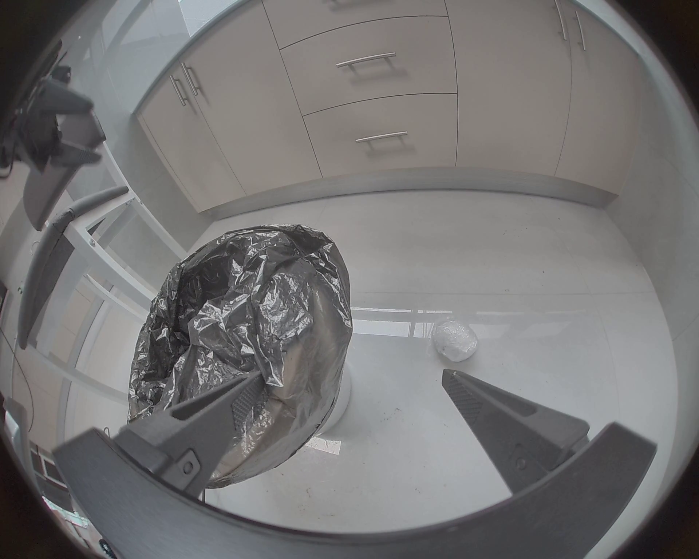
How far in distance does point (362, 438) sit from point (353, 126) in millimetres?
741

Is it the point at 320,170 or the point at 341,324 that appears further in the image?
the point at 320,170

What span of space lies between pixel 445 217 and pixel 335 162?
39.9 centimetres

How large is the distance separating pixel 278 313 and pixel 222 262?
12.1cm

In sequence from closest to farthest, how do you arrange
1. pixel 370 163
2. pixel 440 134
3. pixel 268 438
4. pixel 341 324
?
pixel 268 438
pixel 341 324
pixel 440 134
pixel 370 163

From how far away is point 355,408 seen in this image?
0.281 m

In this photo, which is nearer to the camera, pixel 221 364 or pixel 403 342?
pixel 221 364

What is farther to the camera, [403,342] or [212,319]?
[403,342]

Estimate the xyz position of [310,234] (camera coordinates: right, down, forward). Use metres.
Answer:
(-0.037, -0.043, 0.176)

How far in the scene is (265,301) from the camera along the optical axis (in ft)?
0.356

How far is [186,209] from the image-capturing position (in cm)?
78.6

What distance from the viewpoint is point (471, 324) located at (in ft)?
1.044

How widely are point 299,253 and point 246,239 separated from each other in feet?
0.175

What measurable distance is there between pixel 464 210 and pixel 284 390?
0.651m

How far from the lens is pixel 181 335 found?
171 mm

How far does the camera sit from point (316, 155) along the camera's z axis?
1.837ft

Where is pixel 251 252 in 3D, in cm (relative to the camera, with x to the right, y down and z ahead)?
(-7.4, -2.0, 13.3)

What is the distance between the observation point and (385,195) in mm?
667

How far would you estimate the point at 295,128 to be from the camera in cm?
49.1

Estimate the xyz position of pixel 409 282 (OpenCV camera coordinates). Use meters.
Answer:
(0.136, 0.006, 0.412)

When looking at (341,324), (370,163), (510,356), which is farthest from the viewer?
(370,163)

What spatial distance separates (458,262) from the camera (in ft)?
1.348

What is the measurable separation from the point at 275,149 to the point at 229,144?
0.671 ft
